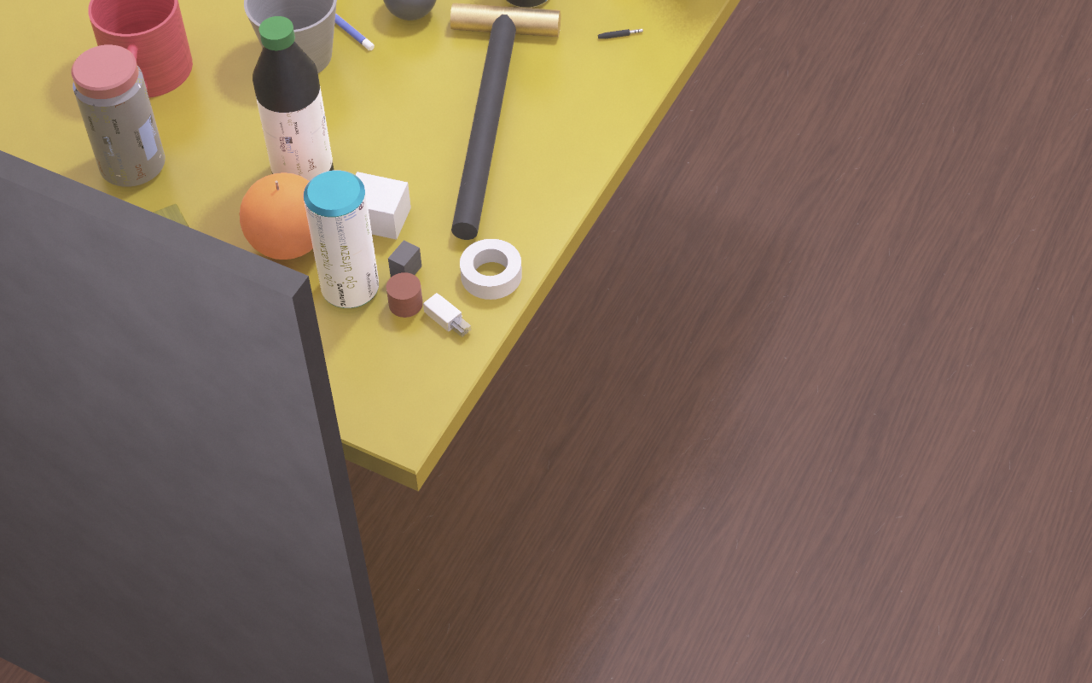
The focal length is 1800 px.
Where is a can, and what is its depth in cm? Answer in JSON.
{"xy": [341, 238], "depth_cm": 154.8}
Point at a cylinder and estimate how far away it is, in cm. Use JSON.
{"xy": [404, 294], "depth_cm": 160.5}
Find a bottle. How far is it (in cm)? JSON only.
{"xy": [290, 103], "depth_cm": 161.6}
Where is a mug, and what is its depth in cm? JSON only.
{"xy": [149, 47], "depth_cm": 174.7}
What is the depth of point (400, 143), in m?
1.75
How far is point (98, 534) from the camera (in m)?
1.65
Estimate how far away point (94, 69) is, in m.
1.63
